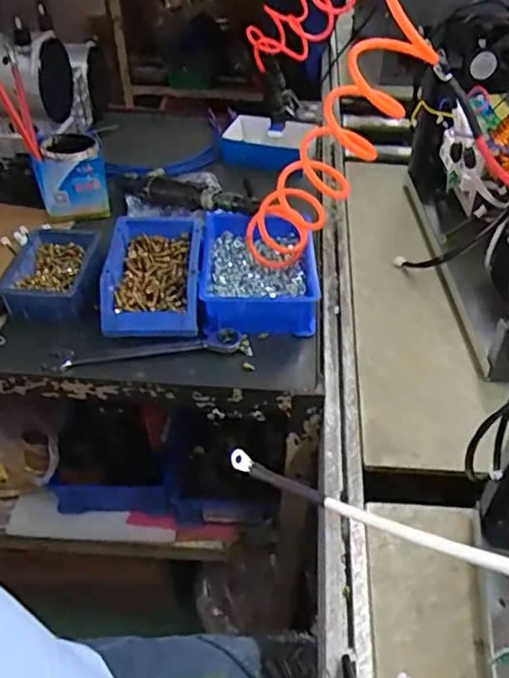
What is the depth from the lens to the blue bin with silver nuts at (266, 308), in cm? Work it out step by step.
Opposite edges: (245, 214), (245, 334)
True size across the line of sight ≈ 16.4 cm
Apparent size = 334 - 214 = 120 px
Focal length ≈ 580 px
Depth = focal length · true size / apparent size = 580 · 16.4 / 120 = 79.3 cm
